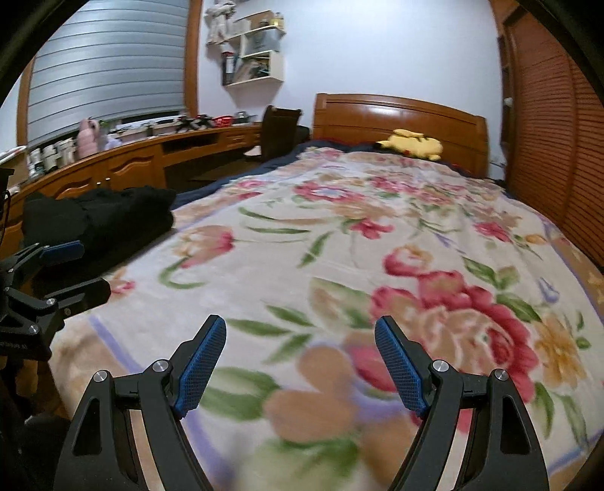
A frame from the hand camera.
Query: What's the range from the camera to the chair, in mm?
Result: 1140 mm
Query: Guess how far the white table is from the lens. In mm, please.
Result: not found
